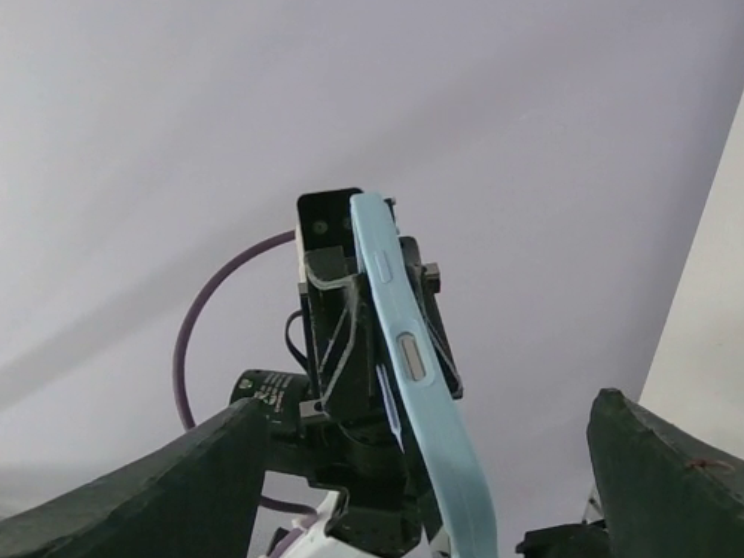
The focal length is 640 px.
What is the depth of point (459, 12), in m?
0.780
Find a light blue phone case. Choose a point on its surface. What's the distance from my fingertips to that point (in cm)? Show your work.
Where the fingertips would meet: at (431, 403), depth ≈ 14.9 cm
Light blue phone case: at (460, 484), depth ≈ 14.4 cm
Forward = object depth - fingertip depth = 14.4 - 14.9 = -0.5 cm
Right of the fingertips ≈ 0.6 cm
Down from the fingertips ≈ 1.8 cm
Straight-line distance = sqrt(forward^2 + right^2 + down^2) = sqrt((-0.5)^2 + 0.6^2 + 1.8^2) = 2.0 cm
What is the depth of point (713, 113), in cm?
80.7
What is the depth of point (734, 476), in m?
0.093
